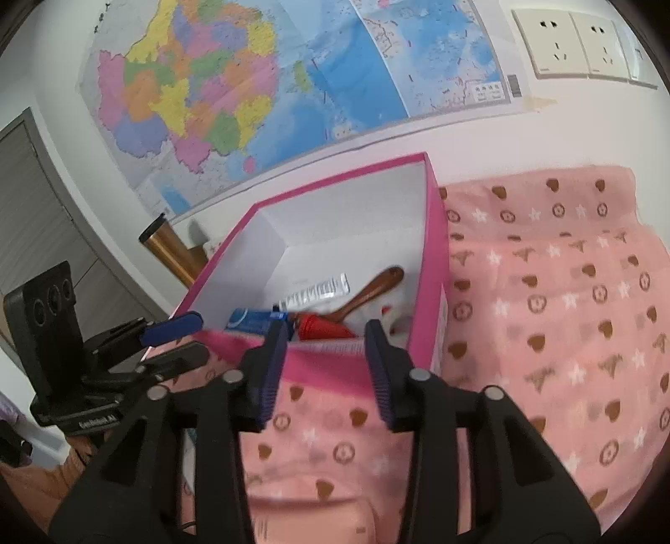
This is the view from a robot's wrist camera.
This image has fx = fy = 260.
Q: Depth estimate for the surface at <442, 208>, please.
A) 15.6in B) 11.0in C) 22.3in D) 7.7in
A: B)
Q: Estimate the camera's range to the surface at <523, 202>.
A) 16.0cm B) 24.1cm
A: B)
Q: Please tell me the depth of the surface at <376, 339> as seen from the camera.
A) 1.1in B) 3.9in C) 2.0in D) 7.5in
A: B)
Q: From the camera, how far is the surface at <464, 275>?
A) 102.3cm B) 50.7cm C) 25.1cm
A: C)
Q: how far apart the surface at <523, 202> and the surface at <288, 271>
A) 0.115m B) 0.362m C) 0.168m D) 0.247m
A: B)
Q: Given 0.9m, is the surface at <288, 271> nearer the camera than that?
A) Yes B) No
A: A)
